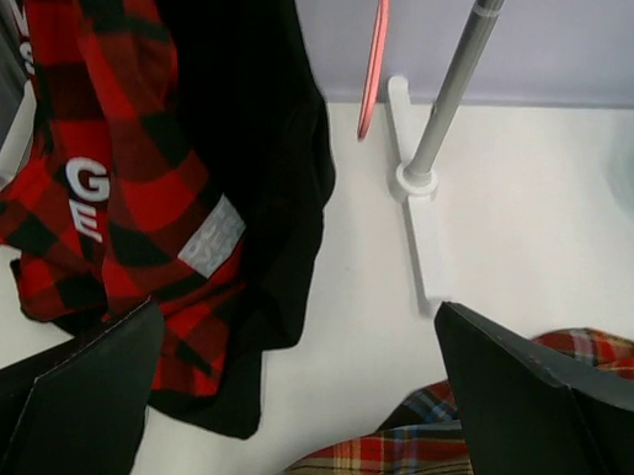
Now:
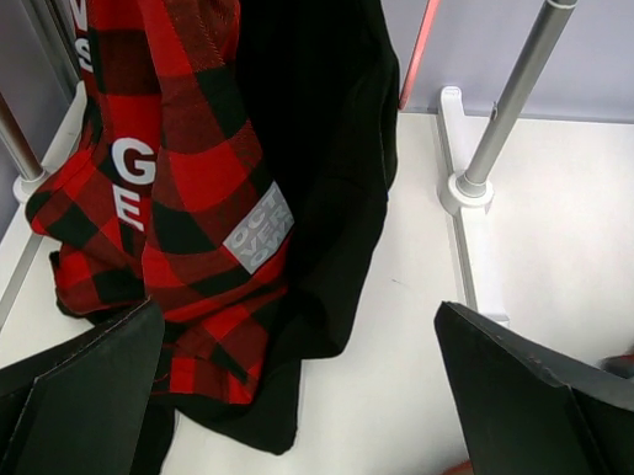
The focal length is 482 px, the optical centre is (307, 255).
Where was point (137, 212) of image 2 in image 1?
[94, 225]
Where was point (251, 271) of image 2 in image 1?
[208, 275]
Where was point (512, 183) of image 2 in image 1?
[456, 170]
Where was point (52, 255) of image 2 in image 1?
[12, 263]
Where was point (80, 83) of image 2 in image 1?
[28, 82]
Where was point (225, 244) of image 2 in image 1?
[180, 256]
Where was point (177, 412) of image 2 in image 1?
[148, 407]
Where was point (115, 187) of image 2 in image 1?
[71, 201]
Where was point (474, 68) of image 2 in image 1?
[418, 59]
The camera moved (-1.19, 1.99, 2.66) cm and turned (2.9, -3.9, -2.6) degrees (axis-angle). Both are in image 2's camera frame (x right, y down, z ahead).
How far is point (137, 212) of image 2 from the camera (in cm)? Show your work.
Match in image 1: (94, 225)
Lens distortion: small
With the camera's turn undone = (94, 225) rotated by (-2.9, 3.9, 2.6) degrees = (134, 241)
Shift in y = 241 − 212 = 29 px
Pixels from centre = 241 − 255 = -14 px
Depth = (focal length × move down − pixels from centre × move ahead) / shift = (482 × 1.99 − (-14) × 2.66) / 29 = (959.18 − (-37.24)) / 29 = 996.42 / 29 = 34.4 cm
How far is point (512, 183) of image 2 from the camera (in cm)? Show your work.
Match in image 1: (456, 170)
Lens distortion: small
With the camera's turn undone = (456, 170) rotated by (-2.9, 3.9, 2.6) degrees = (495, 201)
Shift in y = 201 − 183 = 18 px
Pixels from centre = 201 − 255 = -54 px
Depth = (focal length × move down − pixels from centre × move ahead) / shift = (482 × 1.99 − (-54) × 2.66) / 18 = (959.18 − (-143.64)) / 18 = 1102.82 / 18 = 61.3 cm
